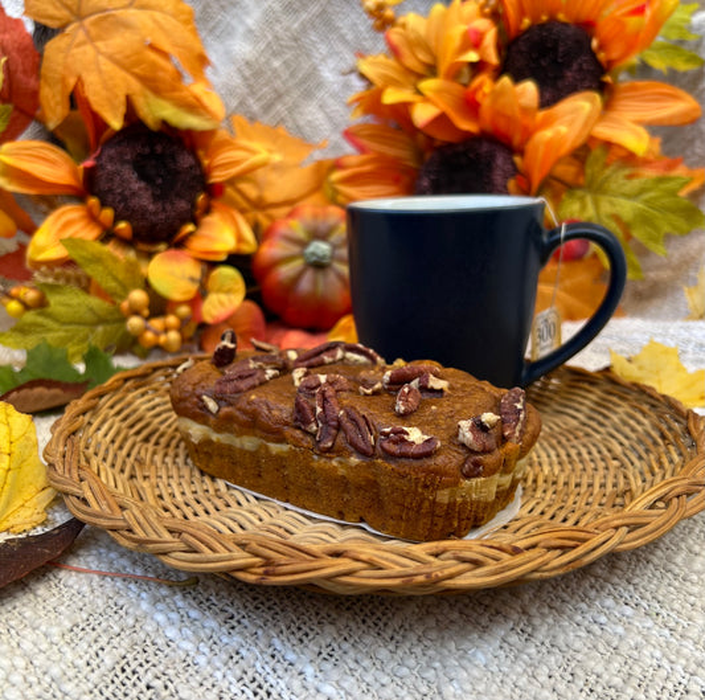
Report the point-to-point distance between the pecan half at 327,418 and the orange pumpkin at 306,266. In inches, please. The distance is about 8.2 inches.
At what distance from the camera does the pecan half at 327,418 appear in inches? Estimated at 15.5 inches.
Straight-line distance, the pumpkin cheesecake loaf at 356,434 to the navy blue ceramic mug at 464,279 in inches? The distance is about 3.7 inches.
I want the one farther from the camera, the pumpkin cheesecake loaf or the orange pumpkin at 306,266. It's the orange pumpkin.
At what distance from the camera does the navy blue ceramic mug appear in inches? Around 17.4 inches.
